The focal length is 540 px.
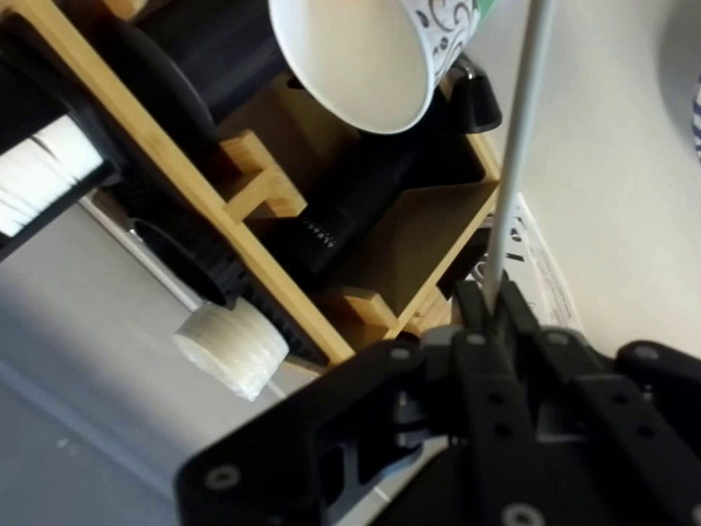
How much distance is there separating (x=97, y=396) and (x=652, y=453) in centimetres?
36.2

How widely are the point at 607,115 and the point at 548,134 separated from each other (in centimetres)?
4.3

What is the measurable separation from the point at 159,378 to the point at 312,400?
31.6 cm

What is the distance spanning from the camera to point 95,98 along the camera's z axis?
24.1 centimetres

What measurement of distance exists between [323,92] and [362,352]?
0.589ft

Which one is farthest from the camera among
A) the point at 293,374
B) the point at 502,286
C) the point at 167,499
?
the point at 293,374

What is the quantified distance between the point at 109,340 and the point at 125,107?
18.6 centimetres

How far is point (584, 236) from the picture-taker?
38.8 centimetres

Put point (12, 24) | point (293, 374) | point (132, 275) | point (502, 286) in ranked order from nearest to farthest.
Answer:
point (502, 286)
point (12, 24)
point (132, 275)
point (293, 374)

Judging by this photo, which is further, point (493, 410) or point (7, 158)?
point (7, 158)

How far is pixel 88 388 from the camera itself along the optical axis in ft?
1.190

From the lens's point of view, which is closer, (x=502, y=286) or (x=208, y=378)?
(x=502, y=286)

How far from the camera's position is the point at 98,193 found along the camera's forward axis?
321mm

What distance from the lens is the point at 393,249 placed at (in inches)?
15.87

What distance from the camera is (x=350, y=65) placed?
0.256 meters

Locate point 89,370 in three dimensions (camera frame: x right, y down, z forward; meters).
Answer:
(-0.170, 0.070, 0.362)

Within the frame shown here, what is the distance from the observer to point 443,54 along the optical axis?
22.4cm

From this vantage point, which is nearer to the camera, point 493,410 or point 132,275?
point 493,410

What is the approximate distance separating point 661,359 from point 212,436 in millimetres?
365

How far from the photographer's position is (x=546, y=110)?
1.079 ft

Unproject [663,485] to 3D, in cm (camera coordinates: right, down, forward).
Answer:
(4.4, 3.1, 7.2)

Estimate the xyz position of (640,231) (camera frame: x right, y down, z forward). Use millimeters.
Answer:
(197, -22, 351)

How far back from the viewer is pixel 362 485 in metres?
0.113
